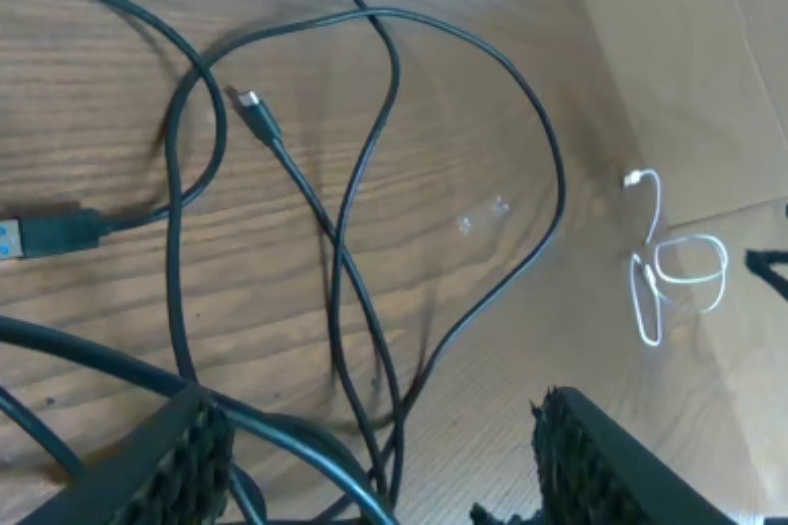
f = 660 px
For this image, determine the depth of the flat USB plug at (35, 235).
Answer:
22.4 cm.
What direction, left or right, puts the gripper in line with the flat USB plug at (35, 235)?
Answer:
Left.
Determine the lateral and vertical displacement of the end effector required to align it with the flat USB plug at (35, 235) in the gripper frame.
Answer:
Left by 11.8 cm, down by 4.0 cm.
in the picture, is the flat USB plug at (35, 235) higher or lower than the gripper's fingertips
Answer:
Higher.
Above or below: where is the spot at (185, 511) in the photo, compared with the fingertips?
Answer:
Below.
